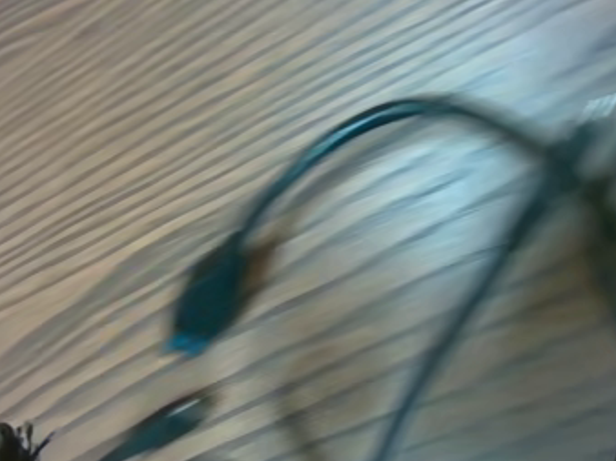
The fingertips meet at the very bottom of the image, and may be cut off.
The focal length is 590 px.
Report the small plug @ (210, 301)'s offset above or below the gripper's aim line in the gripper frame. 2.1 centimetres down
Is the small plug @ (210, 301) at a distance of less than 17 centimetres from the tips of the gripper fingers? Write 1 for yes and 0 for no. 1
